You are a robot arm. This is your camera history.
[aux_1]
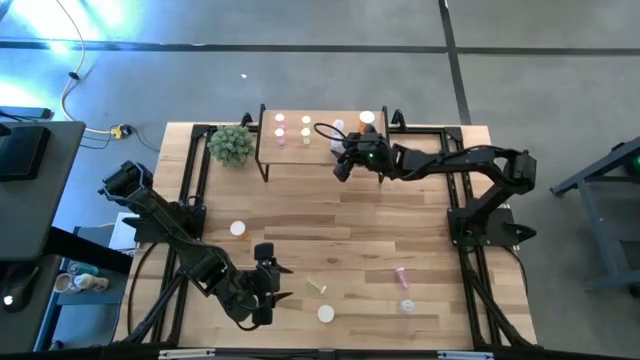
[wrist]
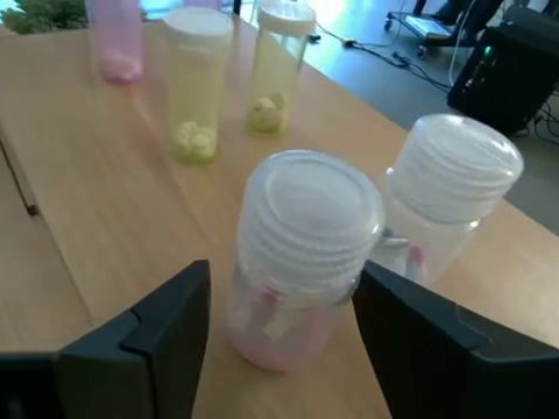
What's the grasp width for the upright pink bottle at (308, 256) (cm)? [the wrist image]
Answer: 3.0
